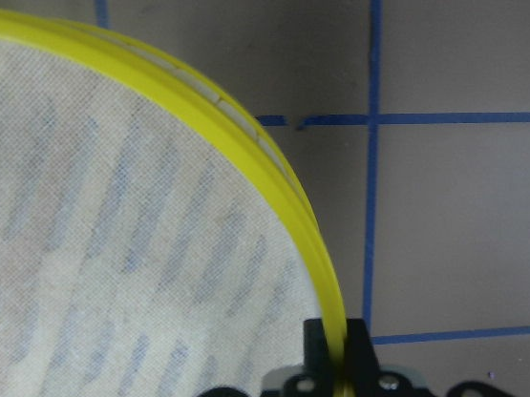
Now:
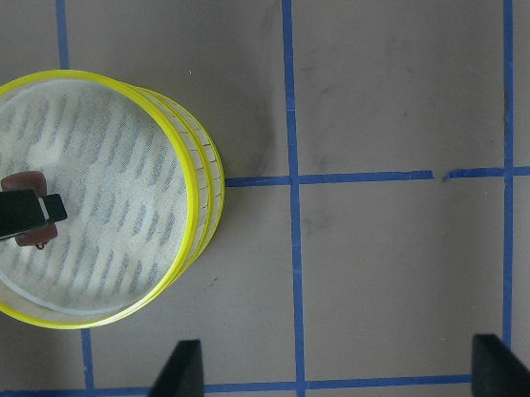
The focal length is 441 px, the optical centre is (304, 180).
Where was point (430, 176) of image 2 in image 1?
[282, 122]
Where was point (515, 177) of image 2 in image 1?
[380, 126]
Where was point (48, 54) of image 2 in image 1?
out of view
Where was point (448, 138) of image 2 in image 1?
[303, 77]
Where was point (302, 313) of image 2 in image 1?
hidden
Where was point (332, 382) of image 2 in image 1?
hidden
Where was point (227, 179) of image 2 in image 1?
hidden
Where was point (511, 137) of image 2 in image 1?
[376, 79]
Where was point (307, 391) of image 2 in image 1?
hidden
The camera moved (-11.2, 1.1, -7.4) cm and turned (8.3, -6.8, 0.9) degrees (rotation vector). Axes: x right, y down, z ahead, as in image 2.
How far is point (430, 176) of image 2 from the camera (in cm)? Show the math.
Match in image 1: (282, 122)
Lens distortion: small
Without the rotation = (282, 122) rotated by (-8.3, 6.8, -0.9) degrees = (334, 186)
Shift in x = 334 - 430 = -96 px
Pixels from centre = 334 - 304 = 30 px
Depth = (focal length * move right - pixels from centre * move ahead) / shift = (441 * (-11.2) - 30 * (-7.4)) / (-96) = (-4939.2 - (-222)) / (-96) = -4717.2 / (-96) = 49.1 cm
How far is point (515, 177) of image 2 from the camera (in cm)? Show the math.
Match in image 1: (380, 126)
Lens distortion: small
Without the rotation = (380, 126) rotated by (-8.3, 6.8, -0.9) degrees = (434, 188)
Shift in x = 434 - 515 = -81 px
Pixels from centre = 434 - 304 = 130 px
Depth = (focal length * move right - pixels from centre * move ahead) / shift = (441 * (-11.2) - 130 * (-7.4)) / (-81) = (-4939.2 - (-962)) / (-81) = -3977.2 / (-81) = 49.1 cm
